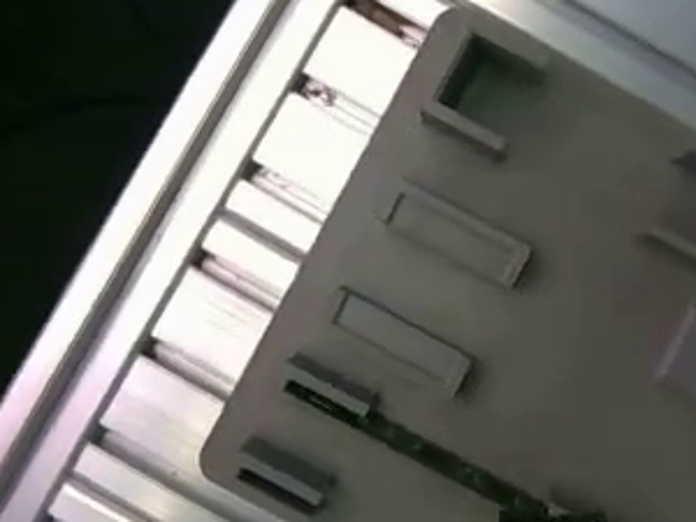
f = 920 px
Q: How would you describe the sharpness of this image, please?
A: Slightly blurry and soft.
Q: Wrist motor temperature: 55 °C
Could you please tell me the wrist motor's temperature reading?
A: The wrist motor temperature reads 55 °C.
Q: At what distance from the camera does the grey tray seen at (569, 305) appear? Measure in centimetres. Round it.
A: 35 cm
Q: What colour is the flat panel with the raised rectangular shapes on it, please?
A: The flat panel is grey.
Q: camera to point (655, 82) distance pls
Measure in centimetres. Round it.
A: 35 cm
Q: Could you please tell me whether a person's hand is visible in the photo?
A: No, there is no hand visible in the photo.
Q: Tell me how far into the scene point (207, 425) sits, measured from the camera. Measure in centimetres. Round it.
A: 38 cm
